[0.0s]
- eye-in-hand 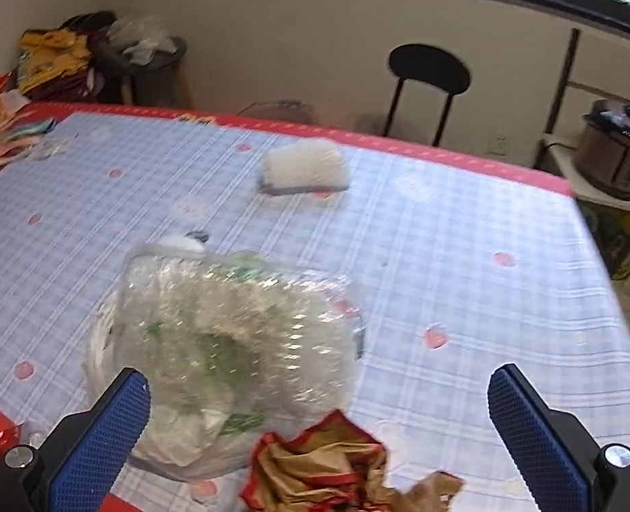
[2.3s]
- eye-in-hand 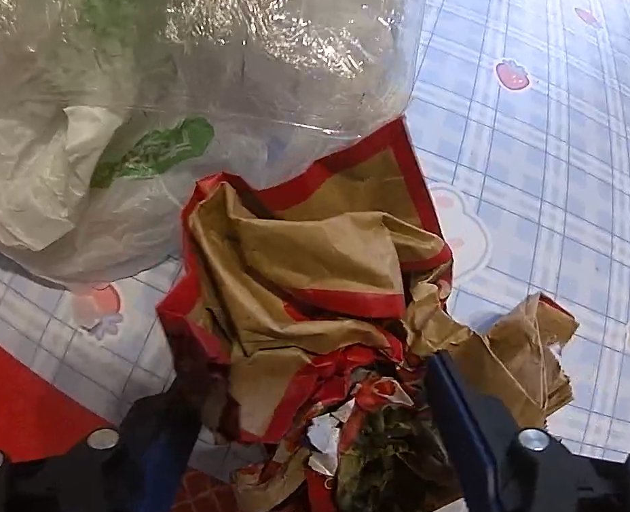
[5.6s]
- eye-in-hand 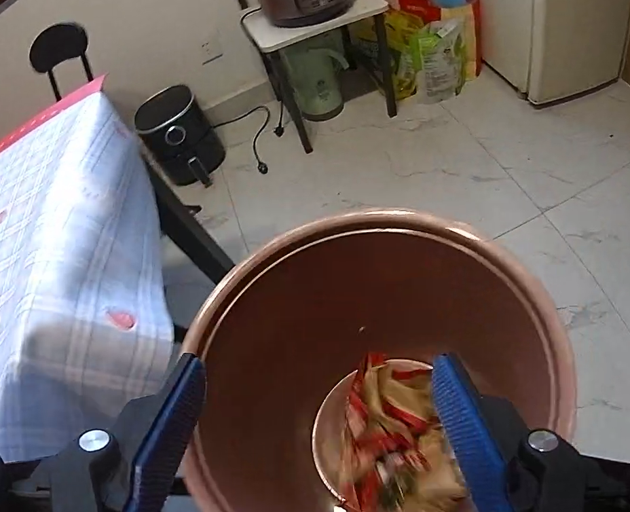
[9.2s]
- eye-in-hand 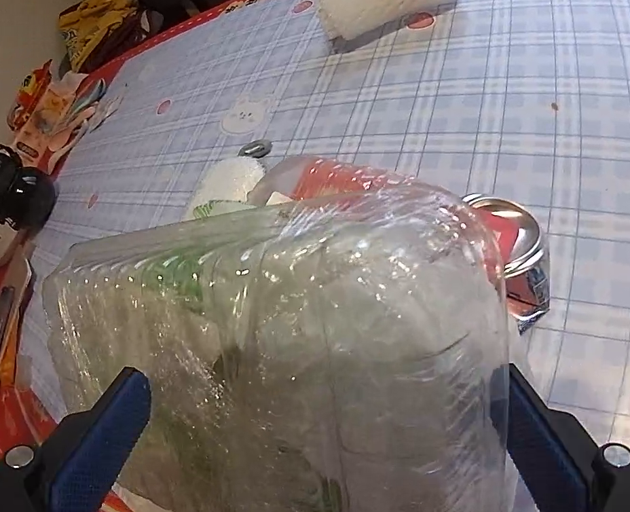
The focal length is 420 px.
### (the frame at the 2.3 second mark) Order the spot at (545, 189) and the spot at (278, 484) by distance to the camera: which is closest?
The spot at (278, 484), I think.

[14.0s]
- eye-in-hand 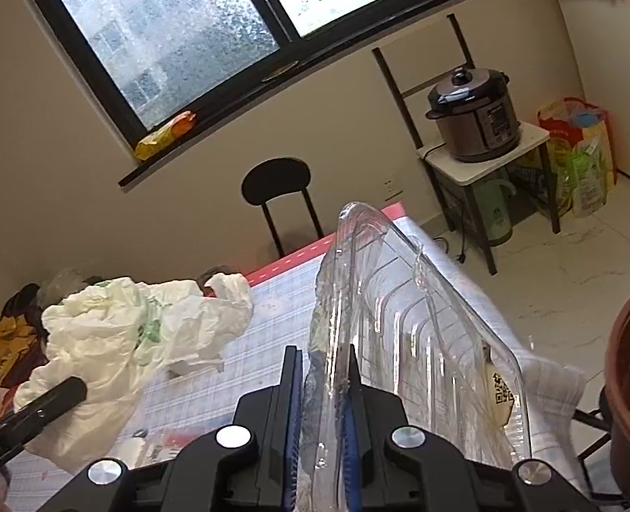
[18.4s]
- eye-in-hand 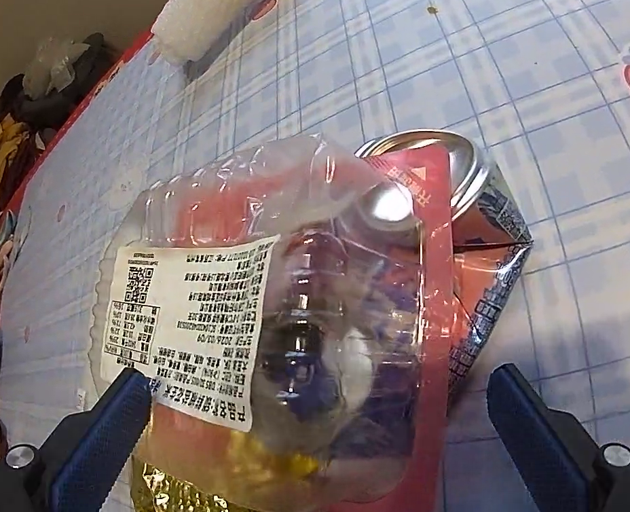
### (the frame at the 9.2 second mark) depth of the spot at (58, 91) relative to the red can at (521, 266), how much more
Just about 64.5 cm.

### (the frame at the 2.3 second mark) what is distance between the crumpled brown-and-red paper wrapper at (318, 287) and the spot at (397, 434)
They're about 4.8 cm apart.

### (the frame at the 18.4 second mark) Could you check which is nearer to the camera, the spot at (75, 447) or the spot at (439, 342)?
the spot at (75, 447)

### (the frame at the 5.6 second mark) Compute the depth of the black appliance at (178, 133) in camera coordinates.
Approximately 127.2 cm.

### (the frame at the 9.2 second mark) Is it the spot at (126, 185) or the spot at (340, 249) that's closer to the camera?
That's the spot at (340, 249).

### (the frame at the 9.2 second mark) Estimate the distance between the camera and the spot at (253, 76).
It's 41.6 cm away.

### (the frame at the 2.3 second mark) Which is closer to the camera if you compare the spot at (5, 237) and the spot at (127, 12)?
It looks like the spot at (127, 12) is nearer.

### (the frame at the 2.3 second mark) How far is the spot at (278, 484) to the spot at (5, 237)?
approx 13.4 cm

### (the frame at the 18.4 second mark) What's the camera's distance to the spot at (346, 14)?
21.8 cm, roughly.

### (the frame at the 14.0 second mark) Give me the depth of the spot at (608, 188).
I'd estimate 140.8 cm.

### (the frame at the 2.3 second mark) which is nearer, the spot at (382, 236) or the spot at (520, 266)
That's the spot at (382, 236).

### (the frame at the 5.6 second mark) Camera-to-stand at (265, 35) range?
I'd say 106.9 cm.

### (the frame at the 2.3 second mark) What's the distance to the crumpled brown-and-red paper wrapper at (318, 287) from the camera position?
The camera is 11.0 cm from the crumpled brown-and-red paper wrapper at (318, 287).

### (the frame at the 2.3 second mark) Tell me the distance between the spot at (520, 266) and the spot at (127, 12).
My estimate is 19.3 cm.

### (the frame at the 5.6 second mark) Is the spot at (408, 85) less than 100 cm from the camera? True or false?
False

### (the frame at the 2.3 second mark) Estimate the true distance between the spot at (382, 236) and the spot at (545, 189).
Estimated: 13.9 cm.

